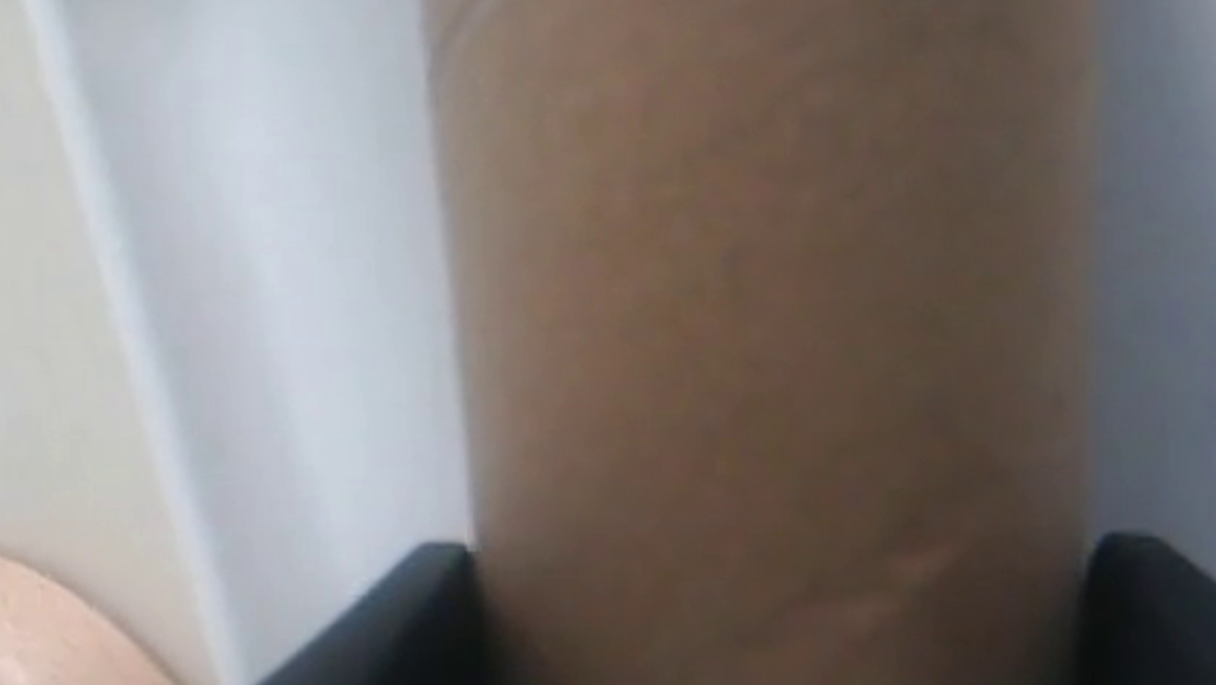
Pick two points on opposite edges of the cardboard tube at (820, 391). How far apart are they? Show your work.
True span ≈ 4.7 cm
Edge pixels: (468, 391), (1086, 391)
Span in the image = 1086 - 468 = 618 px
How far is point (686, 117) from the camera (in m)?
0.090
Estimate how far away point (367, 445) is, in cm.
18.4
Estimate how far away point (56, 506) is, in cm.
22.0
